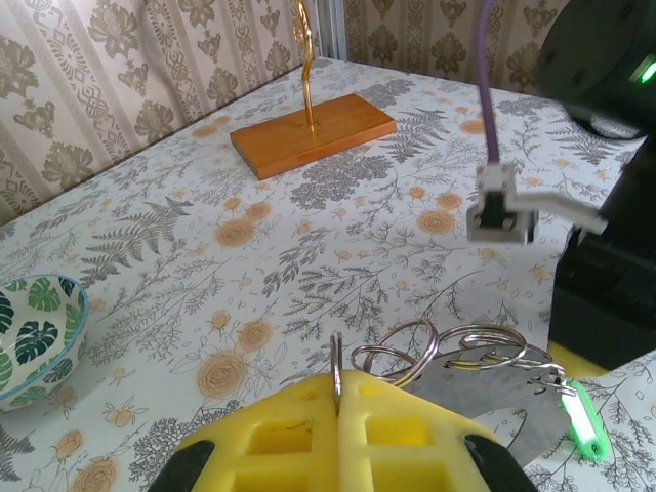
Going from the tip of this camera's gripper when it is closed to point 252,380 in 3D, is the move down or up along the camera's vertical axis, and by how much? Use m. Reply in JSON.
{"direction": "down", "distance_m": 0.071}

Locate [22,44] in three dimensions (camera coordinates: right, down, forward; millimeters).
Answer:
(-362, -236, 463)

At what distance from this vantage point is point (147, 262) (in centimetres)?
42.3

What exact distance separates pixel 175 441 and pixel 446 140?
46.7 cm

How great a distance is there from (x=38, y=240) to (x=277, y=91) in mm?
444

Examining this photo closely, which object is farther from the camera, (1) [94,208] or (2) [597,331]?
(1) [94,208]

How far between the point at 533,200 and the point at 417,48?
2.042 feet

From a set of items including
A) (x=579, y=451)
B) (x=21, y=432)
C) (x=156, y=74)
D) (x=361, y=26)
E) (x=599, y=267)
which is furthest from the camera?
(x=361, y=26)

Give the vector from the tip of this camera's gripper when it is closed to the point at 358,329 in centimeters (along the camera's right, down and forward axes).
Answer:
(2.1, 3.6, 24.4)

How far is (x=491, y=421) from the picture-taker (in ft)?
0.897

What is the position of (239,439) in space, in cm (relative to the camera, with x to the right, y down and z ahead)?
(-1.5, 3.1, 6.5)

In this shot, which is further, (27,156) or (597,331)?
(27,156)

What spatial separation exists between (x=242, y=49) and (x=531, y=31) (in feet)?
1.553

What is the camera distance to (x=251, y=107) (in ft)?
2.240

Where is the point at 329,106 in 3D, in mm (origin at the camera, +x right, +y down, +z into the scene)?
(-3, -217, 615)

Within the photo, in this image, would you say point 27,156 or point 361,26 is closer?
point 27,156

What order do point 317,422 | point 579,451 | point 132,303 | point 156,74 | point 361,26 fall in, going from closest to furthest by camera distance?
point 317,422
point 579,451
point 132,303
point 156,74
point 361,26

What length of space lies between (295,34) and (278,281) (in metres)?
0.587

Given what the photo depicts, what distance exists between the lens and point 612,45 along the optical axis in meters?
0.159

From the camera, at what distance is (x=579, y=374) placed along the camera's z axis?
0.241 meters

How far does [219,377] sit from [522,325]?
0.249 metres

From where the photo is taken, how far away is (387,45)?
30.82 inches

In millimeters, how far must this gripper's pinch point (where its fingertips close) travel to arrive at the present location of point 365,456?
34

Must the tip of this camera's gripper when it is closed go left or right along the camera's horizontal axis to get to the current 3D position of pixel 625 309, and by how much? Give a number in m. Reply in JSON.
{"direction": "right", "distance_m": 0.155}

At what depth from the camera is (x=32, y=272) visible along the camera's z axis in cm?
43.0

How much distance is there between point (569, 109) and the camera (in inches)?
7.07

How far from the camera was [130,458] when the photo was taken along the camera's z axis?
27.8 centimetres
